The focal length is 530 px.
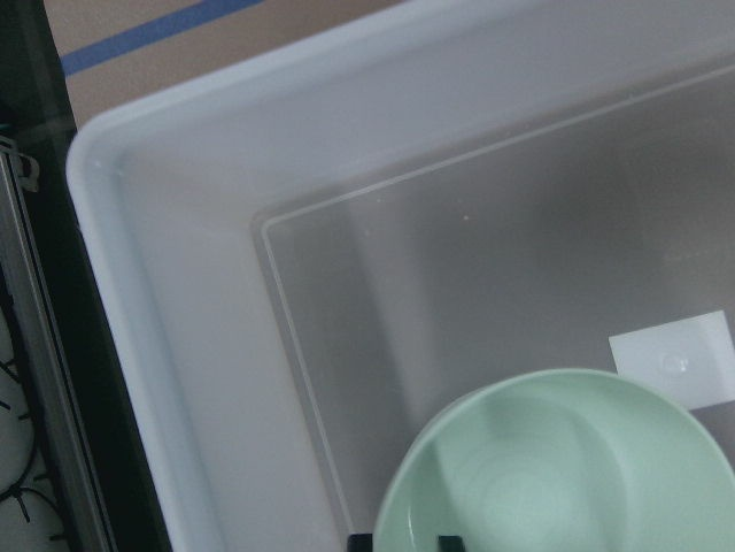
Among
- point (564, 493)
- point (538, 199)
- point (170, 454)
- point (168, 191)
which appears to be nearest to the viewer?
point (170, 454)

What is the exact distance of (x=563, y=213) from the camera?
0.22m

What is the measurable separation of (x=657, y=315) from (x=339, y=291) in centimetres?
12.9

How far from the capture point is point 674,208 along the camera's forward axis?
0.698ft

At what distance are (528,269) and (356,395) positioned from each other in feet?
0.29

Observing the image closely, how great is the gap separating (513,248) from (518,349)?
0.135 ft

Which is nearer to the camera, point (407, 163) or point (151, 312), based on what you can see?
point (151, 312)

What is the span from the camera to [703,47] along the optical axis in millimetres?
212

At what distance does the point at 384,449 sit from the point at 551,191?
128 millimetres

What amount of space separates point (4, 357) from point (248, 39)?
106.6 centimetres

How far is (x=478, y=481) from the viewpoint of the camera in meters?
0.20

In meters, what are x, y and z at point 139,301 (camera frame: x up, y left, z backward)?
(-0.006, 0.061, -0.142)

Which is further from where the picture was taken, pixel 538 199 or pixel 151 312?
pixel 538 199

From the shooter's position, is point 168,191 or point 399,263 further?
point 399,263

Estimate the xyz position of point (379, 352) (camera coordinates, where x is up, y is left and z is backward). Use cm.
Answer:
(-3.1, -0.5, -22.6)

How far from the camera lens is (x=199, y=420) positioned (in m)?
0.15

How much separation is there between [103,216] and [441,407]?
0.15 meters

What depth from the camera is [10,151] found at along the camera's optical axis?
1094mm

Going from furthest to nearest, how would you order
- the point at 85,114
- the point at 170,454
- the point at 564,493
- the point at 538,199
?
the point at 85,114, the point at 538,199, the point at 564,493, the point at 170,454

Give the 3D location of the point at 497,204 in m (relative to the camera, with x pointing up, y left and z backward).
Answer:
(0.031, -0.054, -0.221)

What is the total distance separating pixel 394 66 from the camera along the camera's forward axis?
0.482 feet

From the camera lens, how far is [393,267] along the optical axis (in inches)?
8.90

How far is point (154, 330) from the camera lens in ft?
0.47
